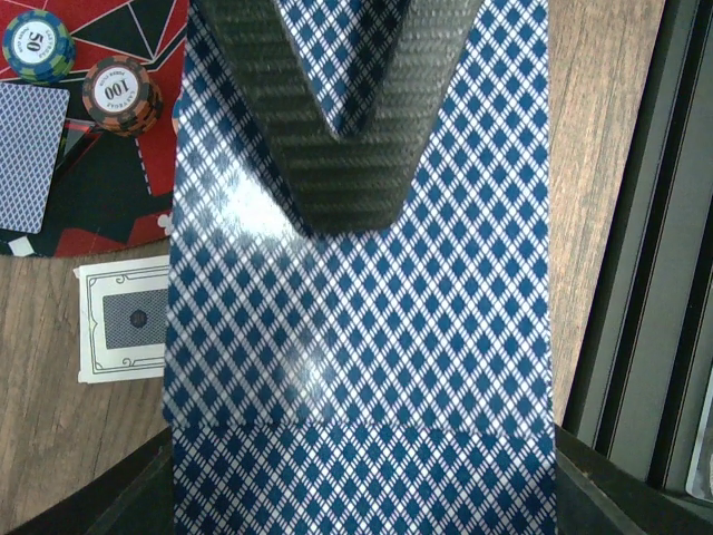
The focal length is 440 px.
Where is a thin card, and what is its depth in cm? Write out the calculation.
Pixel: (123, 294)
Endpoints: (121, 262), (124, 379)
Apparent size = √((124 − 121)² + (379 − 262)²) = 117 px
Actual size ≈ 6.3 cm
Distance = focal length × actual size ÷ apparent size = 440 × 6.3 ÷ 117 = 23.7 cm
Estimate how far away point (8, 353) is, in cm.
25.7
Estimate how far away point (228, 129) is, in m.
0.07
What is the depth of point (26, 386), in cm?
25.5
